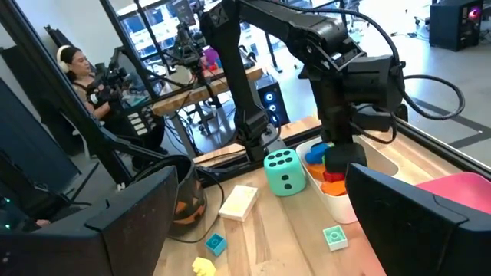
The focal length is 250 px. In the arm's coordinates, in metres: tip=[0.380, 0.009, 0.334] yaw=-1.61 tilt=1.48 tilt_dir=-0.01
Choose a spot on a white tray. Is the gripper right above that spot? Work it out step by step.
White tray: at (338, 204)
Where the gripper would land: below the image
Offset right in the image ≈ 0.060 m
Offset up in the image ≈ 0.253 m
Image right, in the arm's axes = (cos(yaw), sin(yaw)) = (cos(-1.61), sin(-1.61)) = (-0.039, -0.999)
Image up, in the arm's axes = (-sin(yaw), cos(yaw)) = (0.999, -0.039)
Move = offset right × image right + offset up × image up = 0.060 × (-0.039, -0.999) + 0.253 × (0.999, -0.039) = (0.250, -0.070) m
Target = tip + move = (0.380, 0.009) + (0.250, -0.070) = (0.630, -0.061) m
Distance to move = √(0.250² + (-0.070)²) = 0.260 m
Lined up (within 0.02 m)? 0.260 ≥ 0.02, so no
